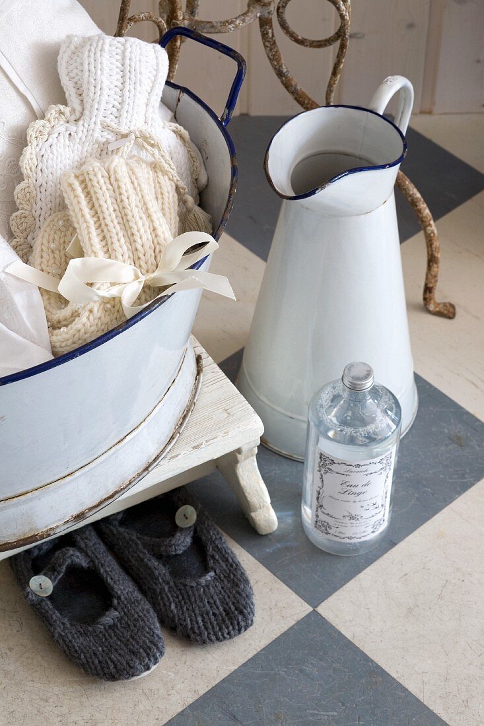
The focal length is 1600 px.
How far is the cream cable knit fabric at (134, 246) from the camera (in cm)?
148.5
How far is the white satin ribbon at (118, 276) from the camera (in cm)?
144.8
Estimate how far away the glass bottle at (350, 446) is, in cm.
167.4
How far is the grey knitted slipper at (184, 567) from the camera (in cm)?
170.7
